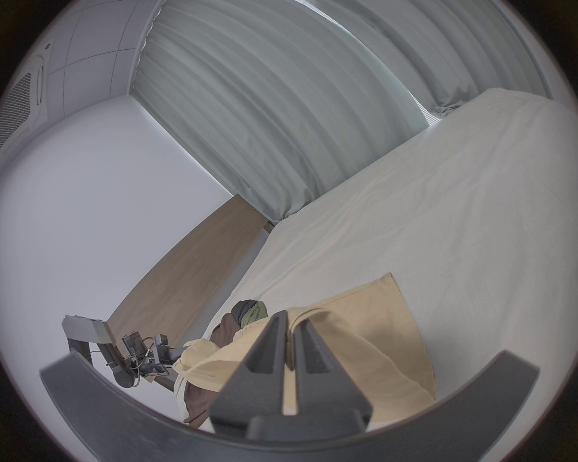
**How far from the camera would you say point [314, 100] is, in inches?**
approximately 29.6in

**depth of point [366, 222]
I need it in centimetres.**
approximately 47.5cm

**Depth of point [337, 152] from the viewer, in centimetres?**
approximately 92.3cm

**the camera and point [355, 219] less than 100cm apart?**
yes

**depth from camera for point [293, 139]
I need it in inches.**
approximately 38.5in

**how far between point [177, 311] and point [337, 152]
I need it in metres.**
approximately 1.390m

